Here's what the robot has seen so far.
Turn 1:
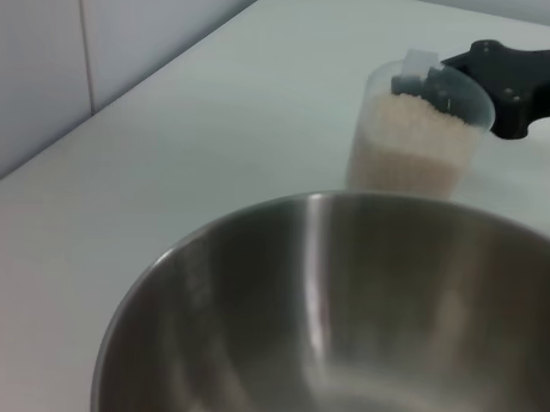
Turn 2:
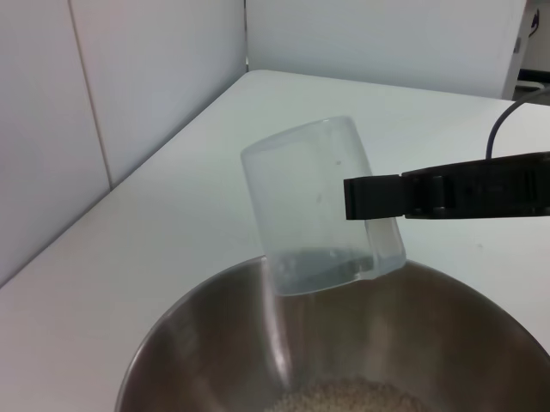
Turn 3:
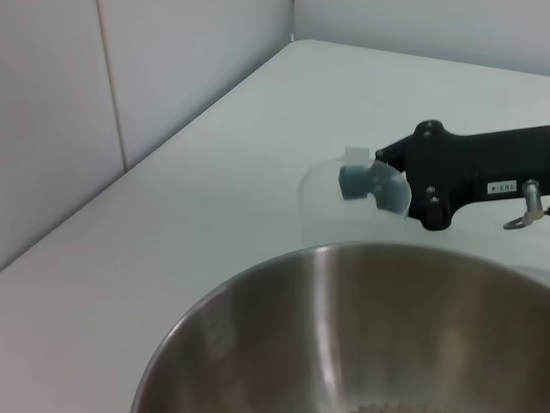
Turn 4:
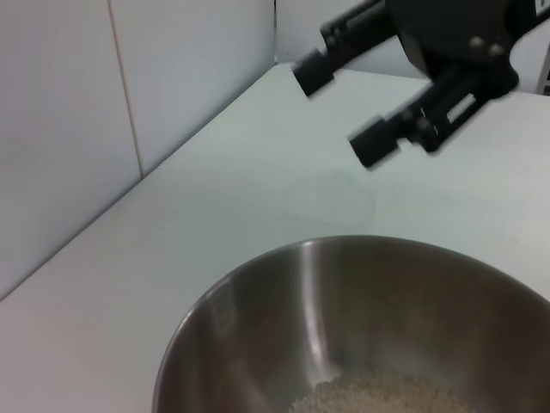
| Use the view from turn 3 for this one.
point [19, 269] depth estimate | 460 mm |
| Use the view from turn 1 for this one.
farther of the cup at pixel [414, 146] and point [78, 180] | Point [78, 180] |
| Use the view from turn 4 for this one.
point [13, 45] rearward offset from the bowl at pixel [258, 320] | 55 mm |
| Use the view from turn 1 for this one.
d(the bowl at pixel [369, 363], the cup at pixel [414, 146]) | 125 mm |
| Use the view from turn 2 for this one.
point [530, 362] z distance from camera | 285 mm |
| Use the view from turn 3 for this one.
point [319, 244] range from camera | 469 mm |
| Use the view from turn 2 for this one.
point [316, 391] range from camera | 353 mm |
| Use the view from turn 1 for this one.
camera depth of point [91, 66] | 554 mm |
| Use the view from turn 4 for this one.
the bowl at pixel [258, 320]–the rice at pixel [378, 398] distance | 95 mm |
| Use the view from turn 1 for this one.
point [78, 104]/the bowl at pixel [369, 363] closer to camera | The bowl at pixel [369, 363] |
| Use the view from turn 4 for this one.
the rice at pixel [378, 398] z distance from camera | 341 mm |
